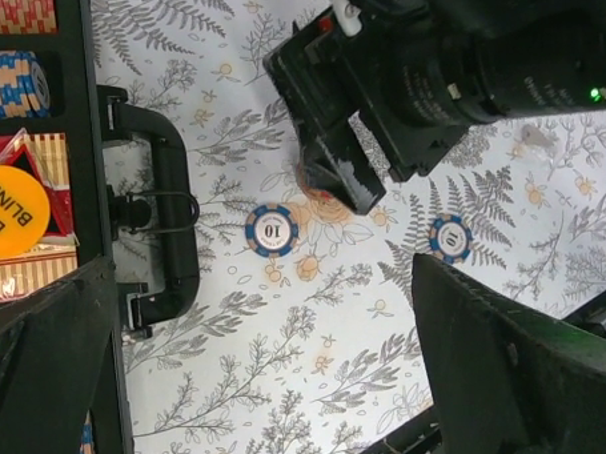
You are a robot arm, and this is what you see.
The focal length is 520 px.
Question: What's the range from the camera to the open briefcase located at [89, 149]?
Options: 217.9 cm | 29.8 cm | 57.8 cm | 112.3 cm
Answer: 29.8 cm

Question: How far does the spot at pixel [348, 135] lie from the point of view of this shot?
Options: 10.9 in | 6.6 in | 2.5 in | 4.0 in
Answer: 10.9 in

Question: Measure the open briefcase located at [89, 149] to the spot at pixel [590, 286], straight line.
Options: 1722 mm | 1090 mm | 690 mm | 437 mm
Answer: 437 mm

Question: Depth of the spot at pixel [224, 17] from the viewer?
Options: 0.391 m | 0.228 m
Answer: 0.391 m

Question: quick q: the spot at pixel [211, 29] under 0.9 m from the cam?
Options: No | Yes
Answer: Yes

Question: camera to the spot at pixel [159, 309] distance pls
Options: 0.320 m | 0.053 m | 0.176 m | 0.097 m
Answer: 0.320 m

